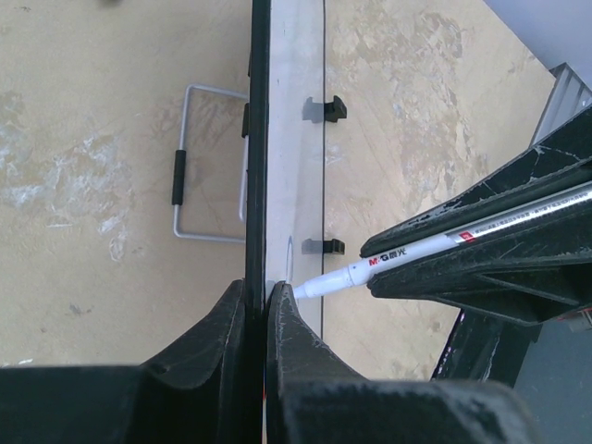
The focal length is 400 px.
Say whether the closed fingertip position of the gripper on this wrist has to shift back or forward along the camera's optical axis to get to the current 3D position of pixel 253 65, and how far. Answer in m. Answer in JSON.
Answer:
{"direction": "back", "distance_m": 0.022}

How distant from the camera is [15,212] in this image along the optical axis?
32.2 centimetres

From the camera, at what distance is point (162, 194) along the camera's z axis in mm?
371

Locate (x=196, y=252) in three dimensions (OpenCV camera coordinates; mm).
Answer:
(-96, 30, 378)

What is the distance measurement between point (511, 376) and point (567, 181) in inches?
18.22

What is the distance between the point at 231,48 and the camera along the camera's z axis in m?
0.42

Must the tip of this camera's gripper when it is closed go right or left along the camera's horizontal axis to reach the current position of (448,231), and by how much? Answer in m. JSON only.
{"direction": "right", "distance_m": 0.071}

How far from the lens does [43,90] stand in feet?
1.12

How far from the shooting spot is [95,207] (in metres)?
0.35

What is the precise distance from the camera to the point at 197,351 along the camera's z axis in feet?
0.27

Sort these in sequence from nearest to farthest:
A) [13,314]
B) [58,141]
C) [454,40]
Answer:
[13,314], [58,141], [454,40]

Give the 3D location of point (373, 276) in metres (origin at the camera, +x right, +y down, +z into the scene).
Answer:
(0.031, 0.022, 0.160)

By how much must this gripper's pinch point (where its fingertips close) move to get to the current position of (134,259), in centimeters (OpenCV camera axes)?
(-13.4, 0.8, 20.7)

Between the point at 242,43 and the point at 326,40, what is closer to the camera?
the point at 242,43

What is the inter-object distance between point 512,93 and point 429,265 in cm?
54.9

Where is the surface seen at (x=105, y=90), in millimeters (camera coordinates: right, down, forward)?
(-177, -122, 362)

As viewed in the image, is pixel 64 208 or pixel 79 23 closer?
pixel 64 208

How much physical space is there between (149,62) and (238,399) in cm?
37.5

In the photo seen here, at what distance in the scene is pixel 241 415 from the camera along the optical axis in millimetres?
96

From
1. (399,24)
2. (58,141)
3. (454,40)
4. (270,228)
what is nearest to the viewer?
(270,228)

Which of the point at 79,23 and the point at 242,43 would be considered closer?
the point at 79,23

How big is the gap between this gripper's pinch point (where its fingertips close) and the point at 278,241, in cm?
2.1

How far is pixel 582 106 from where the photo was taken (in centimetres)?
63.9

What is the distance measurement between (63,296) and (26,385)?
1.142 ft

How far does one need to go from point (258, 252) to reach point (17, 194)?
12.03 inches

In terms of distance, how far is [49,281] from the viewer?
326 mm
